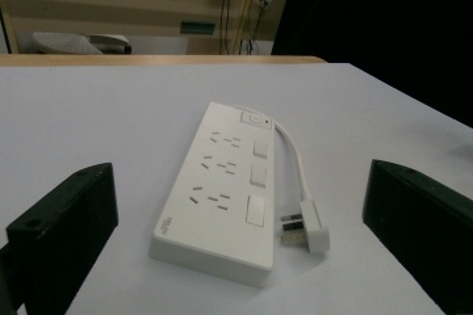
(1) In a horizontally mirrored copy of this shot, the white power strip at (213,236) sits on which side of the plug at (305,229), left or right?
Solution: right
(2) A person facing toward the camera: which side of the white power strip is the plug on for them, left or right?
Solution: left
